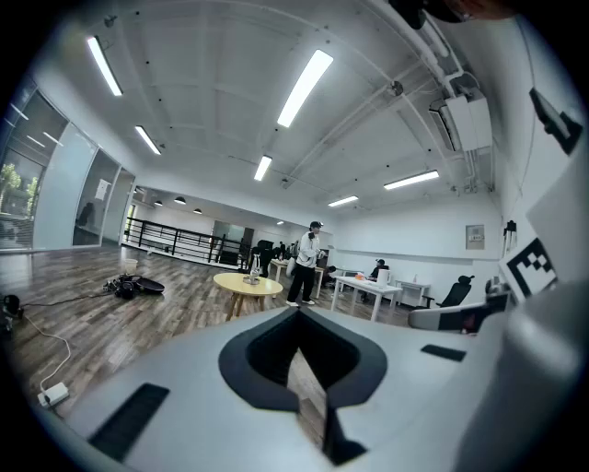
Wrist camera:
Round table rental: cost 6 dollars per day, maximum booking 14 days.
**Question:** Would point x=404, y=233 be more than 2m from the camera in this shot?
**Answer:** Yes.

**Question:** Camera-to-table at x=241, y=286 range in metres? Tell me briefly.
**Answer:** Measured from the camera, the table at x=241, y=286 is 1.0m away.

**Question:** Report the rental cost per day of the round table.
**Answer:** 6 dollars

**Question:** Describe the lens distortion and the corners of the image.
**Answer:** strong fisheye distortion, dark corners

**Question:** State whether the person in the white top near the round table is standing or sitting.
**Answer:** standing

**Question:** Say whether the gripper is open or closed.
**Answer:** partly open

